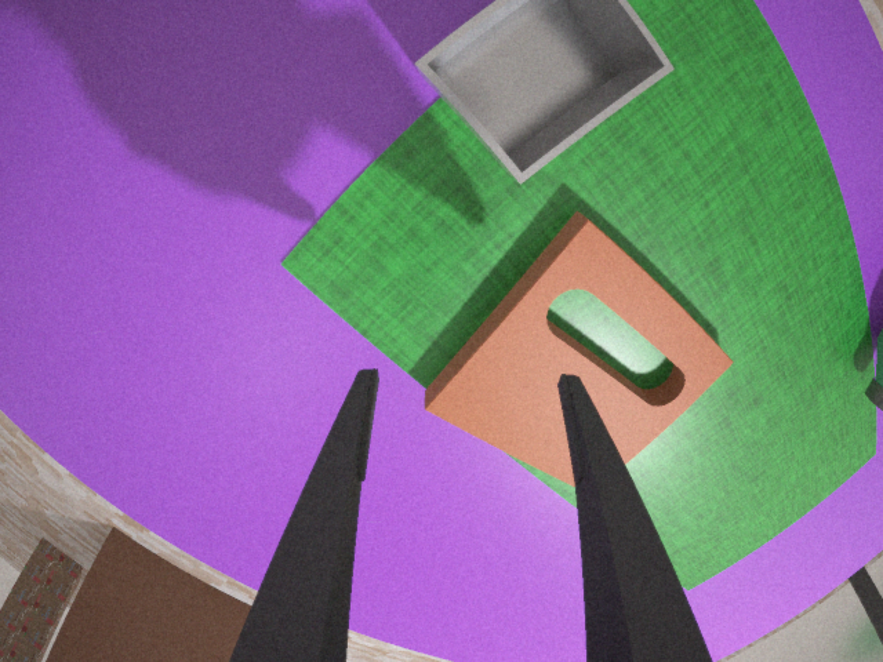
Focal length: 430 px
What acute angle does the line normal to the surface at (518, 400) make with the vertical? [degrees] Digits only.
0
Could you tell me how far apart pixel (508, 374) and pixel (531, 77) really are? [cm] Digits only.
12
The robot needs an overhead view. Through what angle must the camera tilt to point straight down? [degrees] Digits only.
29
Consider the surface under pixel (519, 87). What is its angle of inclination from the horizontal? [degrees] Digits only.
0
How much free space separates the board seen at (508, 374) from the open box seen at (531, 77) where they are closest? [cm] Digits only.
3
